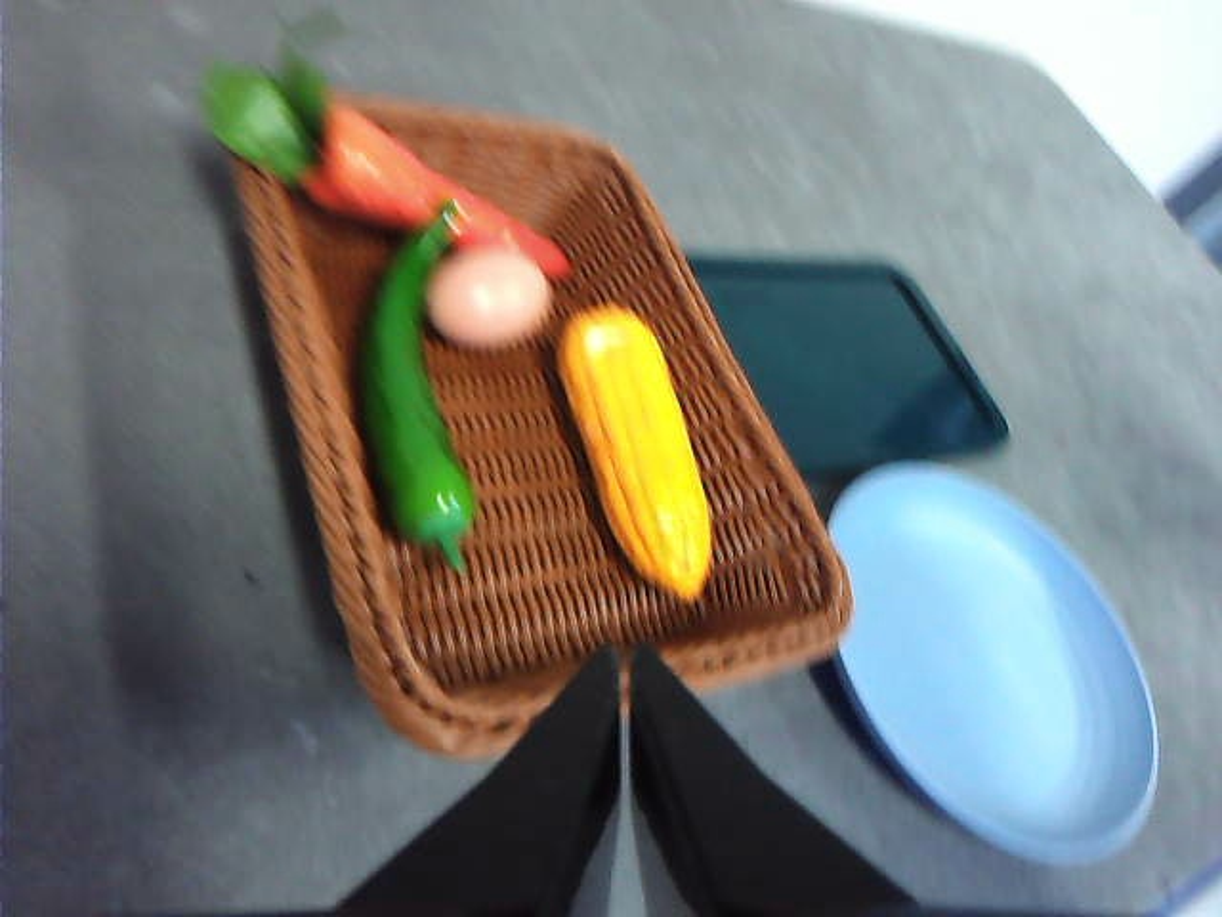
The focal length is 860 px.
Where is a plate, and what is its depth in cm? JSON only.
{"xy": [990, 667], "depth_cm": 44.9}
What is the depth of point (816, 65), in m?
0.79
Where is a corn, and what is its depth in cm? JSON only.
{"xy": [613, 363], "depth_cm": 37.5}
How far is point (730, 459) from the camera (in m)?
0.39
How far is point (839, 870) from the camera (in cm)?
7.0
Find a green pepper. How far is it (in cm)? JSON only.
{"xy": [426, 486], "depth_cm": 31.3}
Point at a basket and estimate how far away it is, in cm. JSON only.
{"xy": [461, 658], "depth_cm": 32.0}
